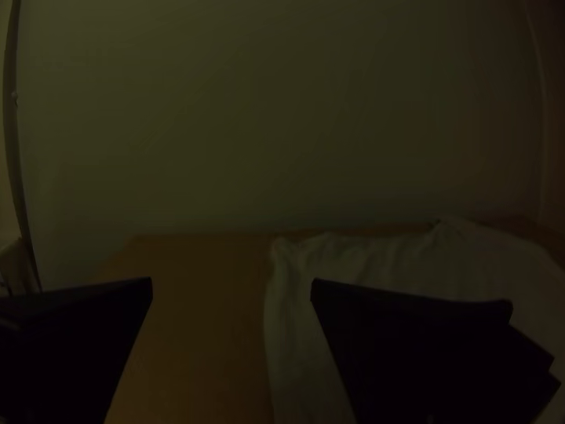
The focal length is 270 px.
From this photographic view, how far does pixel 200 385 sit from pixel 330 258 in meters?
0.287

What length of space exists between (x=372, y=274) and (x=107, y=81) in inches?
24.68

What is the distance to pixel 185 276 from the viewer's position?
0.379m

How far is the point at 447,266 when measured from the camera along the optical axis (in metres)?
0.393

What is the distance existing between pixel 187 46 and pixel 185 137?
197mm

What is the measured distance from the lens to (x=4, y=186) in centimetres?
46.8

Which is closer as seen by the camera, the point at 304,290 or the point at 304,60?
the point at 304,290

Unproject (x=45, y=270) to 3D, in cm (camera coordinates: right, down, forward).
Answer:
(-65.8, 17.0, 53.8)

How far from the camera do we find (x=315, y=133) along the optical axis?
55.3cm

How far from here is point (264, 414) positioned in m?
0.171

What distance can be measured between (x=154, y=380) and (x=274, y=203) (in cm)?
43.8

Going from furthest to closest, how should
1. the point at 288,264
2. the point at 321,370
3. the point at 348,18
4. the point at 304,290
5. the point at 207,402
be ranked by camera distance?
1. the point at 348,18
2. the point at 288,264
3. the point at 304,290
4. the point at 321,370
5. the point at 207,402

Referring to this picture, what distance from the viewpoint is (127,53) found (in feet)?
1.419

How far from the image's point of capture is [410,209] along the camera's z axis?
64.2 cm

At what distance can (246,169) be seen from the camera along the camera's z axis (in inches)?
21.72

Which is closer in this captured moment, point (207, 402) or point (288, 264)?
point (207, 402)

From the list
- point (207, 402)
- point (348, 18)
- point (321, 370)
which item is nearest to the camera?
point (207, 402)

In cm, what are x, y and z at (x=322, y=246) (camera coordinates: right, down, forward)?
(7.0, 5.8, 45.9)

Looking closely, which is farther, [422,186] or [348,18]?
[422,186]

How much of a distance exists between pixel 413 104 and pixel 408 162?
0.143 metres

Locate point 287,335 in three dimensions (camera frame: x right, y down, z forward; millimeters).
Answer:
(9, 130, 268)

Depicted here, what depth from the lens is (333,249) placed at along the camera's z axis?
1.496 feet

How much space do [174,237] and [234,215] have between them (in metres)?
0.135
